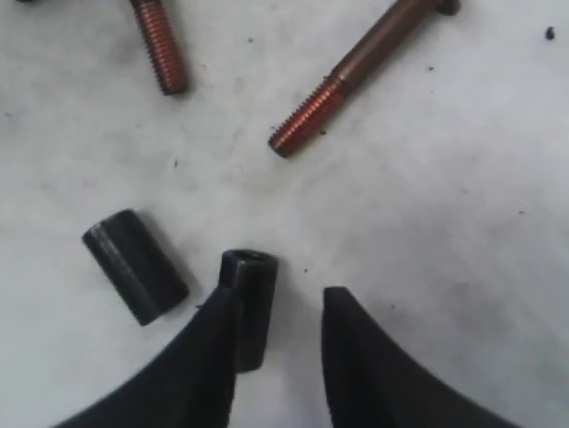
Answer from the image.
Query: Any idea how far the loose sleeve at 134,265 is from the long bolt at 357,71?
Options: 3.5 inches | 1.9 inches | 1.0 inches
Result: 3.5 inches
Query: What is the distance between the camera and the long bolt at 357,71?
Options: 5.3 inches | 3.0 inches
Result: 5.3 inches
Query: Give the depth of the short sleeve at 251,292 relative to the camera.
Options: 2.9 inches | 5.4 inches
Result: 5.4 inches
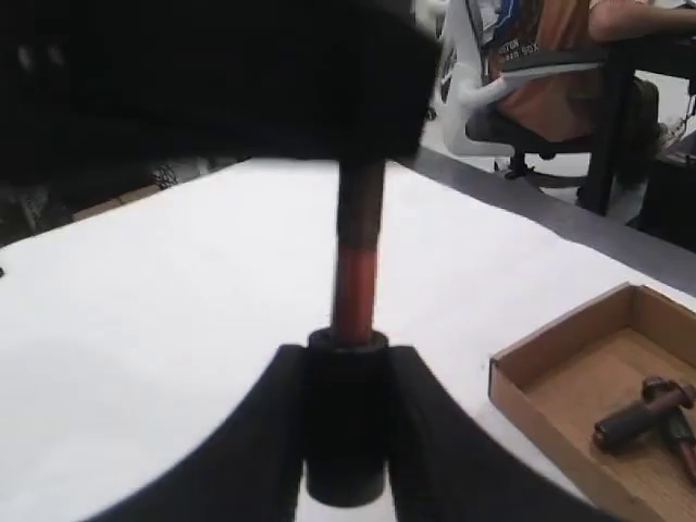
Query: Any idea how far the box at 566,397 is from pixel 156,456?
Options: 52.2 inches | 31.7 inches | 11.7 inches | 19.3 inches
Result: 11.7 inches
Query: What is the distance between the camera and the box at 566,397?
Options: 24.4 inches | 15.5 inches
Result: 15.5 inches
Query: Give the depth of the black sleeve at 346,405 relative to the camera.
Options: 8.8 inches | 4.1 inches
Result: 4.1 inches
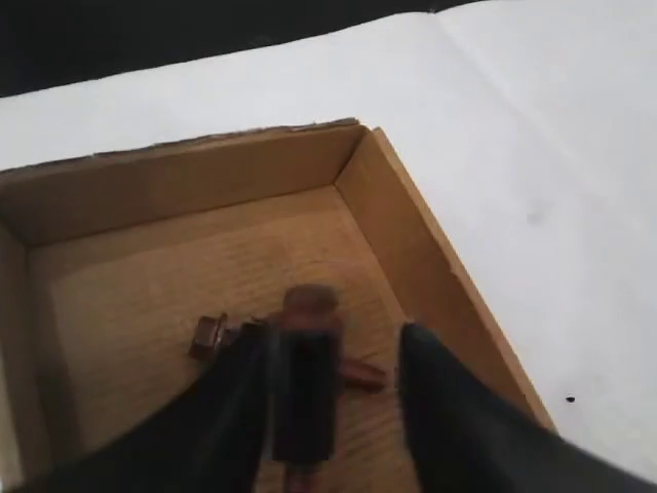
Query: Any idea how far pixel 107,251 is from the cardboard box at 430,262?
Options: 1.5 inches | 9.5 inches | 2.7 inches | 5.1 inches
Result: 5.1 inches
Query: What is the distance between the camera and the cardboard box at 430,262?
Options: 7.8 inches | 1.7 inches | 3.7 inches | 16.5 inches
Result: 7.8 inches
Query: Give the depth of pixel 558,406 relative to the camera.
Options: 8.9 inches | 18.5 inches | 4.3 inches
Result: 8.9 inches
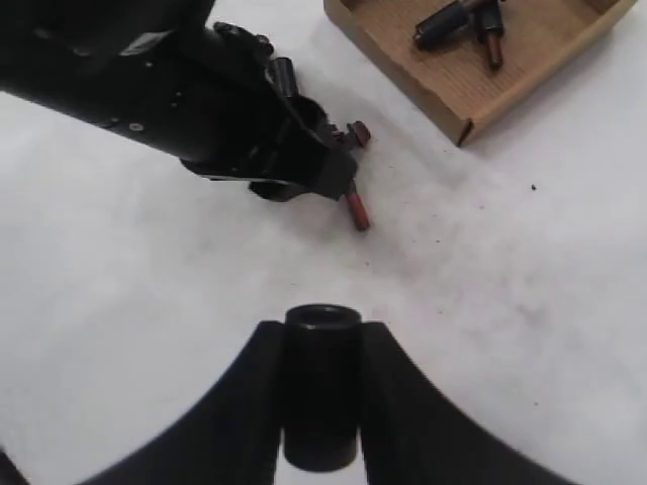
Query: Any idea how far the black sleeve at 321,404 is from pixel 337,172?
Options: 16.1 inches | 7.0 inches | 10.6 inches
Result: 7.0 inches
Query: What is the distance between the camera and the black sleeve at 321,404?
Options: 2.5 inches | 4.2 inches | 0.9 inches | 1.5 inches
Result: 4.2 inches
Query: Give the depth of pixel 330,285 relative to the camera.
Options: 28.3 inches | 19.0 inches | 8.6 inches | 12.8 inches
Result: 12.8 inches
